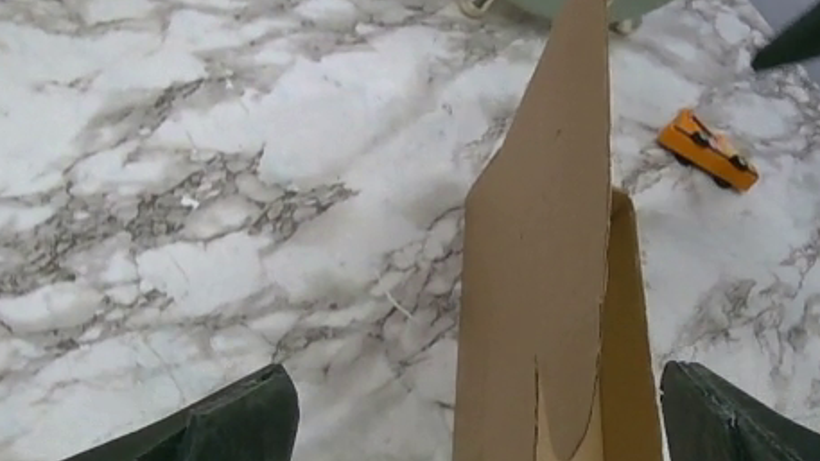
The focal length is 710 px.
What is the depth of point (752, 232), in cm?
56.6
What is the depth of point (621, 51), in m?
0.60
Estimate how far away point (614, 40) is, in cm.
60.5
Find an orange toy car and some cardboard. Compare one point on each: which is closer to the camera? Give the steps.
Orange toy car: pixel (704, 147), depth ≈ 55.6 cm
Cardboard: pixel (555, 406), depth ≈ 23.0 cm
Compare the depths: 23.0 < 55.6
Closer: cardboard
